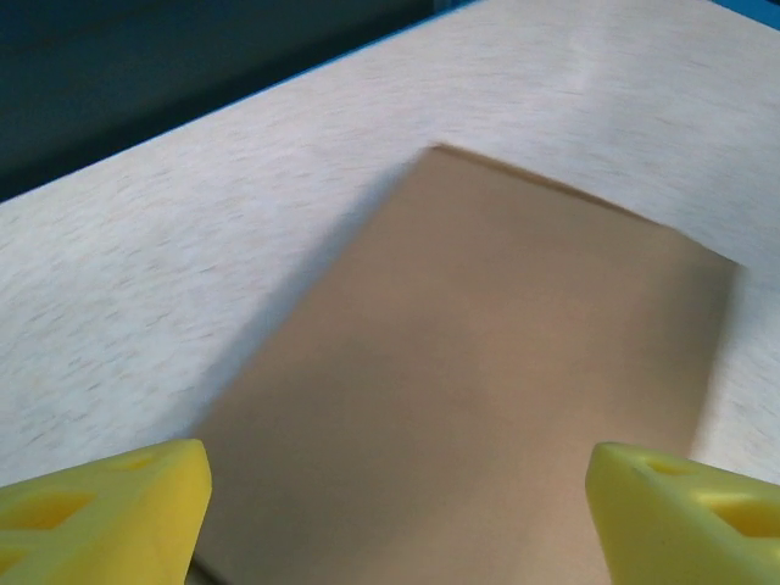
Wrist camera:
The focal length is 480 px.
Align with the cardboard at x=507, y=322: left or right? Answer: right
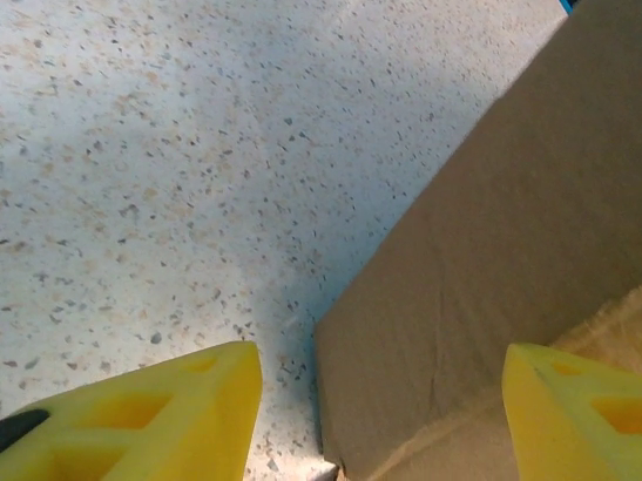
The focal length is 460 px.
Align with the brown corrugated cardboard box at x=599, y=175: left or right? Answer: right
